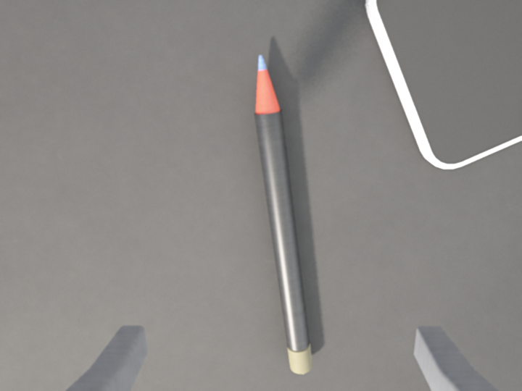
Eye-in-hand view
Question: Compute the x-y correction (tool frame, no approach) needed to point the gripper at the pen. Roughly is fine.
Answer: 2 mm right, 16 mm up

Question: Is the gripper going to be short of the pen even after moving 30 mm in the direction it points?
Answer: yes

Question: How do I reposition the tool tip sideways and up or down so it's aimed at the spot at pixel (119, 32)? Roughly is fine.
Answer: 61 mm left, 89 mm up

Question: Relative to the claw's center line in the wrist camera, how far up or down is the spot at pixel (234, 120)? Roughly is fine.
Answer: 56 mm up

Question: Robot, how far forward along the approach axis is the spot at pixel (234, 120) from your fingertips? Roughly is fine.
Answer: about 63 mm

